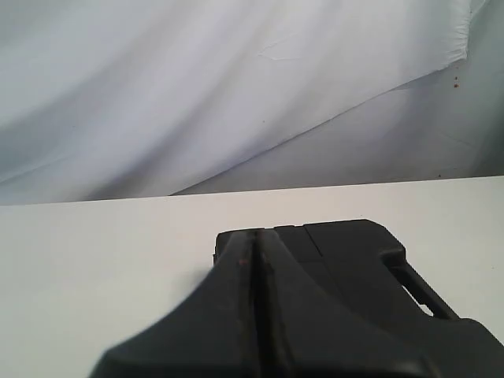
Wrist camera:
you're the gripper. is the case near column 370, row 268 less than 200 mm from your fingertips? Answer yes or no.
no
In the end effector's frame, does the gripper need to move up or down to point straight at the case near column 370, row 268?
down
